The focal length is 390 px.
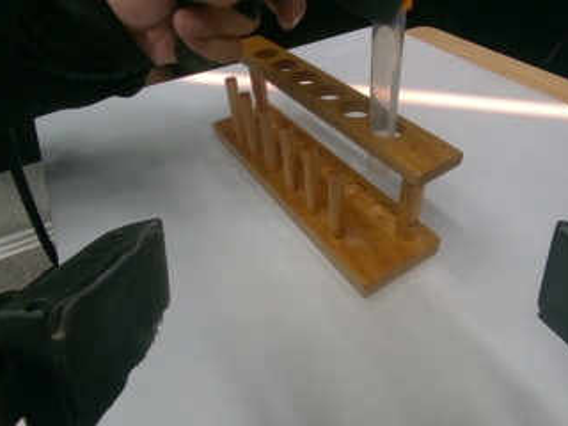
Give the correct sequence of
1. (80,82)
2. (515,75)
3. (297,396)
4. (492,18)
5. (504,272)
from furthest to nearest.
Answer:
(492,18), (515,75), (80,82), (504,272), (297,396)

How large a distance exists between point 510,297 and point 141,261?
23.6 centimetres

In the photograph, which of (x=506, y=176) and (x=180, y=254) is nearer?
(x=180, y=254)

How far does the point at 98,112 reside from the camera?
1.523 feet

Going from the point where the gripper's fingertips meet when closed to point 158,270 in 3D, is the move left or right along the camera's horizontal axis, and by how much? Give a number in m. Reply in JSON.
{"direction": "left", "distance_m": 0.044}

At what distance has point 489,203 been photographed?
296 millimetres

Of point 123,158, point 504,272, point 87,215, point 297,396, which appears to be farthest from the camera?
point 123,158

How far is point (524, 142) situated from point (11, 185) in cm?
163.7

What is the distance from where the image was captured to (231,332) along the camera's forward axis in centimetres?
23.9

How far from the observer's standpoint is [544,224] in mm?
274

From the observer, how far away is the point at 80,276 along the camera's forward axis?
0.218 ft

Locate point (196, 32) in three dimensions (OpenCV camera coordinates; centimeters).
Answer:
(-4.9, -10.1, 22.0)

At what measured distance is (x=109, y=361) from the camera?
0.226 ft

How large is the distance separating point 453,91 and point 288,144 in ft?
0.863

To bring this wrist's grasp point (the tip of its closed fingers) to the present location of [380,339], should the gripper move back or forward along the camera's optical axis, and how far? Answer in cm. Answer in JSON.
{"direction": "forward", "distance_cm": 11.3}

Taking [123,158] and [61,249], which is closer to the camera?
[61,249]

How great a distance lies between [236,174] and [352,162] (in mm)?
105

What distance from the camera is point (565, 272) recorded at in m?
0.073

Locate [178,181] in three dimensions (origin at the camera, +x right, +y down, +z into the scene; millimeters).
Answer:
(-94, -28, 354)

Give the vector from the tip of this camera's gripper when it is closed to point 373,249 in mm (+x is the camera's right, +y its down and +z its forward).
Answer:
(43, 18, 144)

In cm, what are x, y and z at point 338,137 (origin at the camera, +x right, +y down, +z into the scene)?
(5.4, -7.5, 38.1)

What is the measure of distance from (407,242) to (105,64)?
9.26 inches

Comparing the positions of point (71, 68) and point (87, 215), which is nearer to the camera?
point (71, 68)

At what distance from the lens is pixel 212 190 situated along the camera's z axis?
1.115 feet

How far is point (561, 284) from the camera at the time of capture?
0.074 metres

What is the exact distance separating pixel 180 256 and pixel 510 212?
0.254m

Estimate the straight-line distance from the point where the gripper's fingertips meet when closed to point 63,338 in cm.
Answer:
7.4
